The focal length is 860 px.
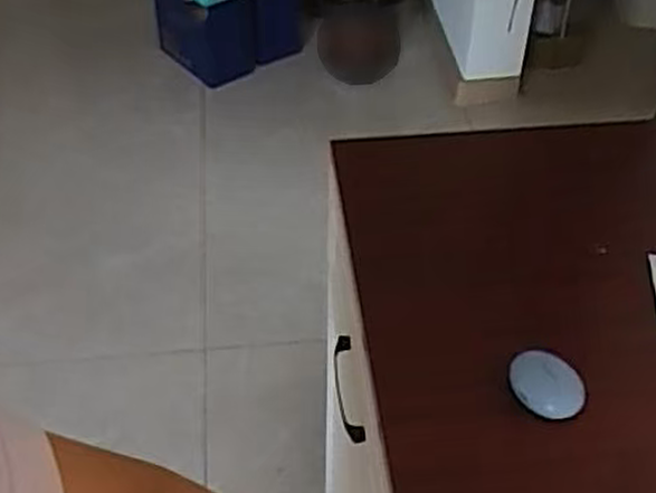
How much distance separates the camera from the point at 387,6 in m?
2.219

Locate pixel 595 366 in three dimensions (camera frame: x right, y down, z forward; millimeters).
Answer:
(210, 94, 686)

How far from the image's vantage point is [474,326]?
2.336ft

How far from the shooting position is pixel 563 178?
32.90 inches

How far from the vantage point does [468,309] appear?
0.728 m

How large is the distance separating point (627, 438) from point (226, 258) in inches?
49.64

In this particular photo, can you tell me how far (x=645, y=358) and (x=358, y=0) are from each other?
5.498 feet

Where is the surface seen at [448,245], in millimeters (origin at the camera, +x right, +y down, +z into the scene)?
(109, -1, 788)

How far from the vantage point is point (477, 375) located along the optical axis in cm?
67.3

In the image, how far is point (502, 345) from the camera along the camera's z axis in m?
0.695

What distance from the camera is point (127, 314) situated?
1770 millimetres

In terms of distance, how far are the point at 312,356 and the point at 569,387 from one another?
1011mm

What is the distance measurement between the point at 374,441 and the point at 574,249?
0.812ft

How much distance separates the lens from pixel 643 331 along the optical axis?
0.718 metres

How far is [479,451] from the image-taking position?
2.039 feet

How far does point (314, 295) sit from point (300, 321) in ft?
0.226

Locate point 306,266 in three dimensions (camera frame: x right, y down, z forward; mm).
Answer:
(-45, 41, 1777)
